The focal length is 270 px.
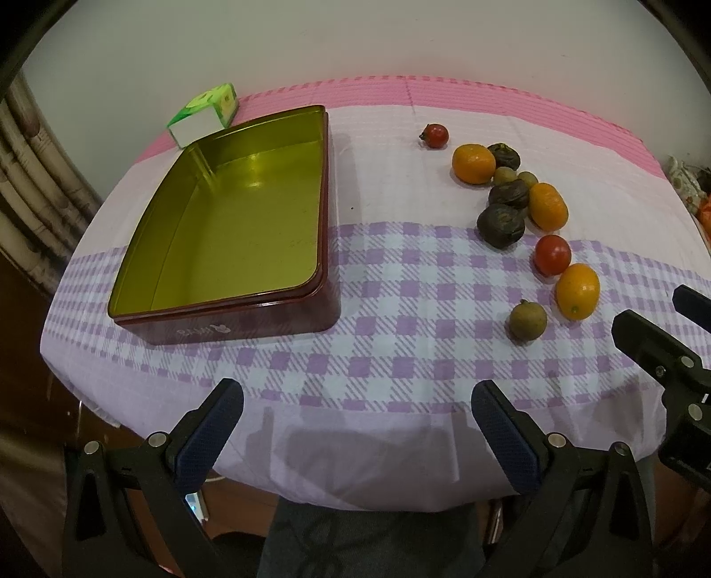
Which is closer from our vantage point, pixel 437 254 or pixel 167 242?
pixel 437 254

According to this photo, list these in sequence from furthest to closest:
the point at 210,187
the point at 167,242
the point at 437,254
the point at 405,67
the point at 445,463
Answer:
the point at 405,67 → the point at 210,187 → the point at 167,242 → the point at 437,254 → the point at 445,463

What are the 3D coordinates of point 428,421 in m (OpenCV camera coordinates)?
(0.041, 0.069, 0.140)

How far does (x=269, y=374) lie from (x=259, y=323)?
35mm

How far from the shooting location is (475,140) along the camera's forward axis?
26.1cm

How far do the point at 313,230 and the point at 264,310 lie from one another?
93 millimetres

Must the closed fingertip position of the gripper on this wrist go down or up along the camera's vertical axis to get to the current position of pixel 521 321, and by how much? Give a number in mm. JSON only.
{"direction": "up", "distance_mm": 21}

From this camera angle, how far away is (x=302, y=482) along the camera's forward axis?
0.437 ft

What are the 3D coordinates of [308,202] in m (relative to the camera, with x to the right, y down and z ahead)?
(-0.042, -0.086, 0.230)

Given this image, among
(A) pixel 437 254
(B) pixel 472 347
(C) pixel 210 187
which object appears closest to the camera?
(B) pixel 472 347

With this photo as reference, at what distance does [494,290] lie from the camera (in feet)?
0.555

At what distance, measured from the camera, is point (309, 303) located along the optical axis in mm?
144

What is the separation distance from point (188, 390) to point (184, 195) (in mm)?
204

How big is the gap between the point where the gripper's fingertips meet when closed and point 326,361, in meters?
0.040

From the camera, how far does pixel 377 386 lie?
155mm

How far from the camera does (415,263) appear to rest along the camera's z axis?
18.9 centimetres

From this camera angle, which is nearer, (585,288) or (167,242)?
(585,288)

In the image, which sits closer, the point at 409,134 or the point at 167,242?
the point at 167,242

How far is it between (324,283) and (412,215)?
110 millimetres

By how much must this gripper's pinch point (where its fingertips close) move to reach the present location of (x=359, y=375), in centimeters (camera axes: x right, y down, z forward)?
(0.2, 1.1, 2.9)

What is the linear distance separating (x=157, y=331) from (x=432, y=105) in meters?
0.416

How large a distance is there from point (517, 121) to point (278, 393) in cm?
44.8

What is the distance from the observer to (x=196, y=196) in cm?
25.7

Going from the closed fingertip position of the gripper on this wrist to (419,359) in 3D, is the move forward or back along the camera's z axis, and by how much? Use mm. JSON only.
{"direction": "forward", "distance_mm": 27}

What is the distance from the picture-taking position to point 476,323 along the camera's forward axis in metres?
0.161

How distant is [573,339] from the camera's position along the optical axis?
14.8 cm

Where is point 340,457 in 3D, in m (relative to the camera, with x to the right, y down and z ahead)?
(-0.009, 0.091, 0.138)
